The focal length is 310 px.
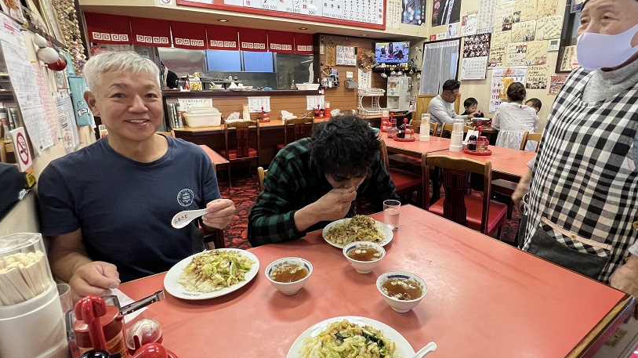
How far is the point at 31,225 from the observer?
3.82 ft

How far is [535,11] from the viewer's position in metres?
4.80

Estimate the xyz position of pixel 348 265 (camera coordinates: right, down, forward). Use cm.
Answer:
(12, 34, 123)

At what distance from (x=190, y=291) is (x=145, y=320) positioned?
0.71 ft

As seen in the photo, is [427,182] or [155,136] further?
[427,182]

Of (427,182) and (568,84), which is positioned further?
(427,182)

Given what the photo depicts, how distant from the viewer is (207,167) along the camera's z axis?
1597 millimetres

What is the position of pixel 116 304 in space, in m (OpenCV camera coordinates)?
(-0.48, 0.30, 0.79)

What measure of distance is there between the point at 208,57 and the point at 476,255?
22.3 ft

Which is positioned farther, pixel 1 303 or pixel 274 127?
pixel 274 127

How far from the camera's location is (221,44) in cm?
560

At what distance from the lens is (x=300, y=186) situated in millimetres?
1573

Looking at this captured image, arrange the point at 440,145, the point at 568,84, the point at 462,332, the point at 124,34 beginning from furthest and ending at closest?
the point at 124,34, the point at 440,145, the point at 568,84, the point at 462,332

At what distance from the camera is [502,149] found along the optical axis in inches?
135

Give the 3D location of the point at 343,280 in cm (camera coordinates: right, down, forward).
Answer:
(9, 37, 114)

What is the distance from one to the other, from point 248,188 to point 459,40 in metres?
5.11

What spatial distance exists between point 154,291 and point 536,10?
6407 mm

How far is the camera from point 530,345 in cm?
82

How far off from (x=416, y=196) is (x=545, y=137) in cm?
288

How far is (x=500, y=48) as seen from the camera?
538 cm

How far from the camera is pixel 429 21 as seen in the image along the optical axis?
6.65 meters

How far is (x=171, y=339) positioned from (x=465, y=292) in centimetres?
91

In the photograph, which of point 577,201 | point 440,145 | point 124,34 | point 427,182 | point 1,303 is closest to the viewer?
point 1,303
